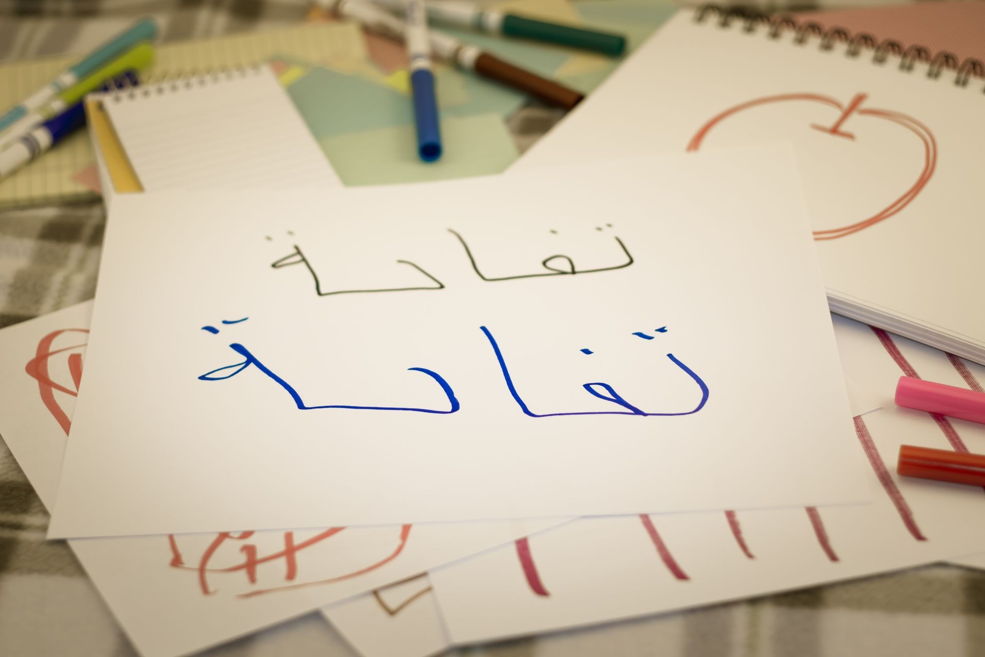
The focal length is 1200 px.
I'm curious how long the marker cap at (x=564, y=35) is. (in millimeters)
Roughly 62 millimetres.
Looking at the picture, what's the actual width of the blue marker cap at (x=426, y=115)? (in millimeters)
Roughly 10 millimetres.
Exceeds 20 millimetres in width: the brown marker at (x=523, y=80)? Answer yes or no.
No.
Which is more close to camera, the white paper sheet at (x=458, y=353) or the marker cap at (x=564, y=35)?
The white paper sheet.
Measure the white paper sheet at (x=458, y=353) for me, longest side. (in millimeters)
Roughly 281 millimetres.
